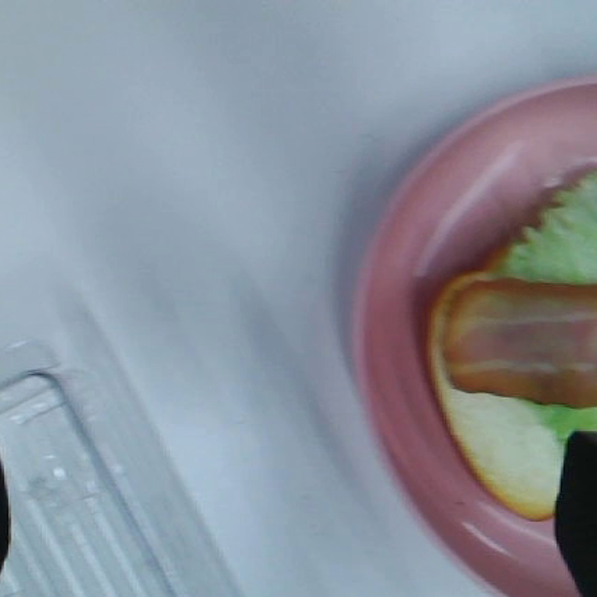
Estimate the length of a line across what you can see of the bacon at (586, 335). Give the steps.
Real size ~ 4.5 cm
Opposite edges: (584, 406), (588, 285)
Size in the image = sqrt((588 - 584)**2 + (406 - 285)**2) = 121 px
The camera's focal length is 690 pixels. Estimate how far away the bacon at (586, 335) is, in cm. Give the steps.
Distance = focal length * real size / size in the image = 690 * 4.5 / 121 = 25.7 cm
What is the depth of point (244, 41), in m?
0.289
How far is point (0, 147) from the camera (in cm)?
28.8
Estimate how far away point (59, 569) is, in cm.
28.7
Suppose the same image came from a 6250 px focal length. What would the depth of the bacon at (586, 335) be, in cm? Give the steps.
Distance = focal length * real size / size in the image = 6250 * 4.5 / 121 = 232.4 cm
